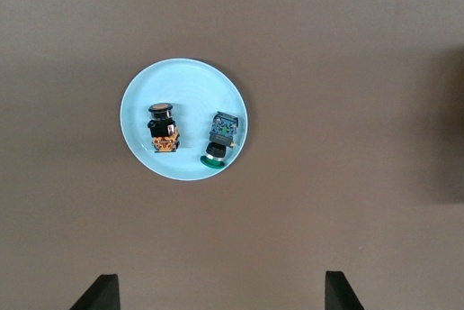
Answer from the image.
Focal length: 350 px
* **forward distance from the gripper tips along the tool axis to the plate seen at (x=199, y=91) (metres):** 0.352
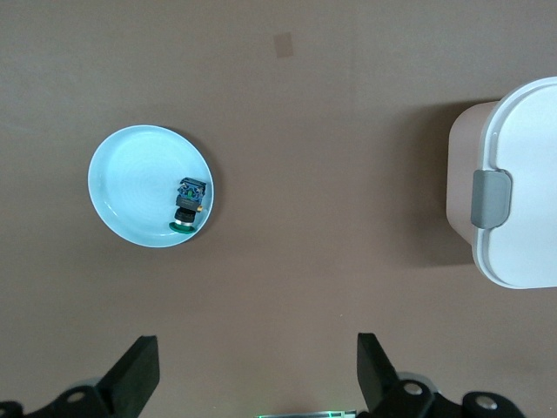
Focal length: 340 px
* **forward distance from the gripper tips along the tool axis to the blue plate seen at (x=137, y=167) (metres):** 0.348
